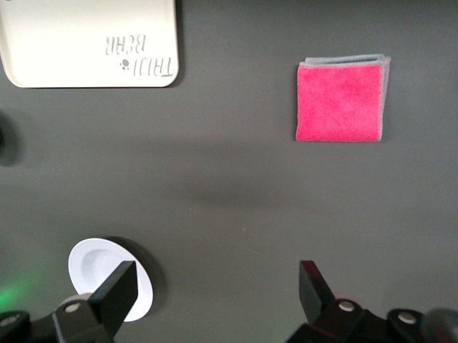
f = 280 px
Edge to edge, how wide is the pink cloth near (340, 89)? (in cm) 12
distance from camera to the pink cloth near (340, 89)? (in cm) 40
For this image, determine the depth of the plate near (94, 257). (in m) 0.63
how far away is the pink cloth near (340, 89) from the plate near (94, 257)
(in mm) 614
